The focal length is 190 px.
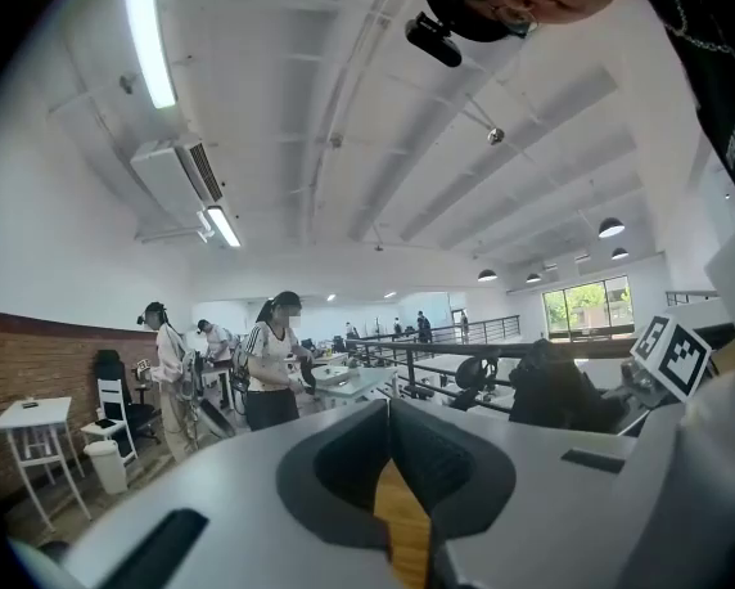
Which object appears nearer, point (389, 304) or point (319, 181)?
point (319, 181)

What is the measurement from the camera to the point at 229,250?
3.696 m

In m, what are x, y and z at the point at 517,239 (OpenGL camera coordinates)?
(4.062, 1.566, -4.372)

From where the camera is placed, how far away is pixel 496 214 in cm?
378.1

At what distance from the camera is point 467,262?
17.992 feet

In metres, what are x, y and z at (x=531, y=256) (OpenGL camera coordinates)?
(5.098, 1.273, -4.864)

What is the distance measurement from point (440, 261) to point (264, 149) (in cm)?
473.5

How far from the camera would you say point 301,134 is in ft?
5.879

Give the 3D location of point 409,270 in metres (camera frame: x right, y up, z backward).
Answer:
(1.077, 0.626, -4.937)

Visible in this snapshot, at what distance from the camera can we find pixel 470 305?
17.326 feet

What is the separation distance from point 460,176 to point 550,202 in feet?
7.965

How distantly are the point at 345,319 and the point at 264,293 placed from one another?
2.038 m

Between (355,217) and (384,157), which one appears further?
(355,217)

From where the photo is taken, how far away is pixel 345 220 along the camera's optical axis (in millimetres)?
3882

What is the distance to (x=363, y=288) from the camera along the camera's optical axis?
4.583 m

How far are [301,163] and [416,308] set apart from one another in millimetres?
4281

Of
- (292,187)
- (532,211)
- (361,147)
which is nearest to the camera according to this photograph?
(361,147)

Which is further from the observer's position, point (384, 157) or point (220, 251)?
point (220, 251)

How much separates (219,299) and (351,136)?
151.43 inches

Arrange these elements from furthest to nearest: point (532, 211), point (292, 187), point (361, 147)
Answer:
1. point (532, 211)
2. point (292, 187)
3. point (361, 147)

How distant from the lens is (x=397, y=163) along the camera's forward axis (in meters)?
2.509

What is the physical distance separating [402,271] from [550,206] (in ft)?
13.016

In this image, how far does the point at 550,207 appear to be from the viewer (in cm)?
322.1
